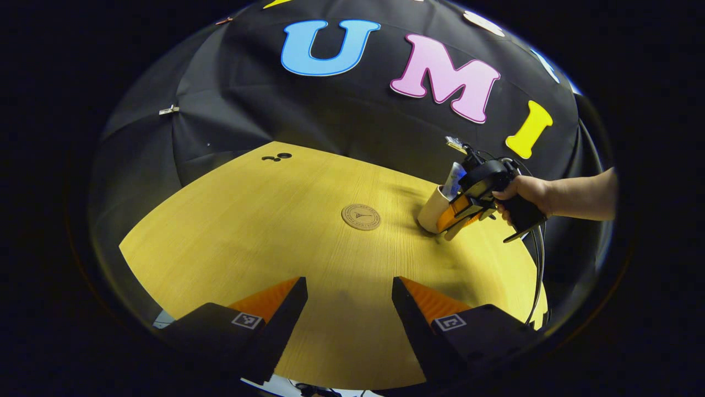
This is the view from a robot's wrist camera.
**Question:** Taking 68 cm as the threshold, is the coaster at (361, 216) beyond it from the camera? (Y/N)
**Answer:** N.

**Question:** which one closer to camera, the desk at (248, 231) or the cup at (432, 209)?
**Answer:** The desk.

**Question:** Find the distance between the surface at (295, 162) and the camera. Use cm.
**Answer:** 53.8 cm.

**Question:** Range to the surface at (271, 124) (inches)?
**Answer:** 22.4 in.

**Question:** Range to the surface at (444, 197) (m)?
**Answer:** 0.334 m.

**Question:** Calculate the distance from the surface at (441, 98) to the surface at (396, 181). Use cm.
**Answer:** 36.9 cm.

